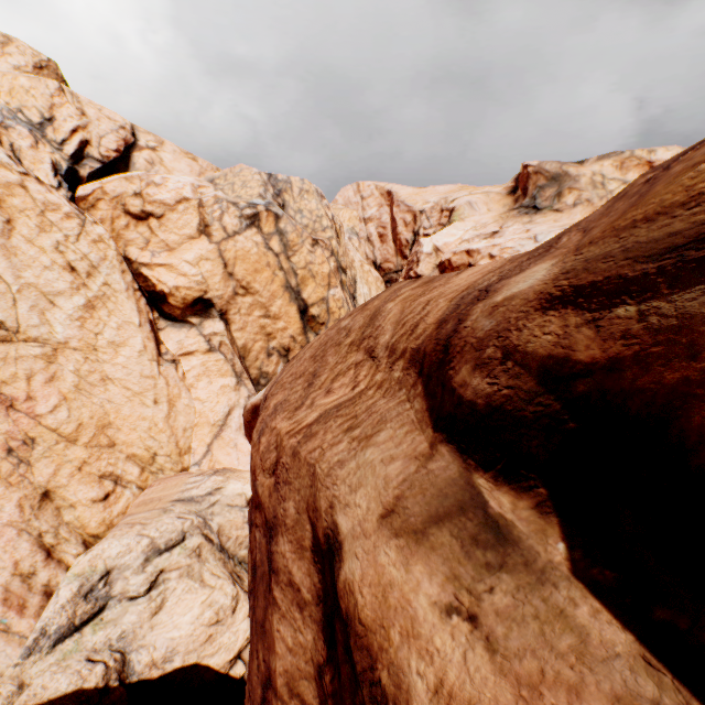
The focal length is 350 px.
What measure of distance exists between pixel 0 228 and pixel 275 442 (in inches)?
748

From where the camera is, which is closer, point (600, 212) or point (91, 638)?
point (600, 212)

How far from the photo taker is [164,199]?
76.6 ft

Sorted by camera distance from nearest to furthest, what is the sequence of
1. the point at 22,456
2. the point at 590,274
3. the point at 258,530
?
the point at 590,274 < the point at 258,530 < the point at 22,456

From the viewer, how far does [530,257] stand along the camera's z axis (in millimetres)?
4508

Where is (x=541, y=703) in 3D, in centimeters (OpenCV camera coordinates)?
(98, 183, 184)

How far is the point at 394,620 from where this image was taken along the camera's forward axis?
2.56m

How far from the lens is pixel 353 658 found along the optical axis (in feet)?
8.91

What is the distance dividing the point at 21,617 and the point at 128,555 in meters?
3.07

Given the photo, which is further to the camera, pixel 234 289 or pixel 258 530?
pixel 234 289

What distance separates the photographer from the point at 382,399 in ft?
15.1

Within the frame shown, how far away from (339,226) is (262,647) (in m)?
34.8

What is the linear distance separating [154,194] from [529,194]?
32.3 m

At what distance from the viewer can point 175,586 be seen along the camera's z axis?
41.1 feet

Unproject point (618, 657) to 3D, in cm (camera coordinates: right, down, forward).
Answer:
(142, 163, 189)

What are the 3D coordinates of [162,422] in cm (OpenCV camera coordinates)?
(-1008, 371, 1870)

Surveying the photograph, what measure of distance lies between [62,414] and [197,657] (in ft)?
36.5

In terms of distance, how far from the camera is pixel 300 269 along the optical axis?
28.2 m

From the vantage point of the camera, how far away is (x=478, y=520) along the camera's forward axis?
9.29 feet

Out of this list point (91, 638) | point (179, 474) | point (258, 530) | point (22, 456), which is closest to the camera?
point (258, 530)

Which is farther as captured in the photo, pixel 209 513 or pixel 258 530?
pixel 209 513

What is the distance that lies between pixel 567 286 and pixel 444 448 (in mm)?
1744

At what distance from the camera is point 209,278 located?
23.5m
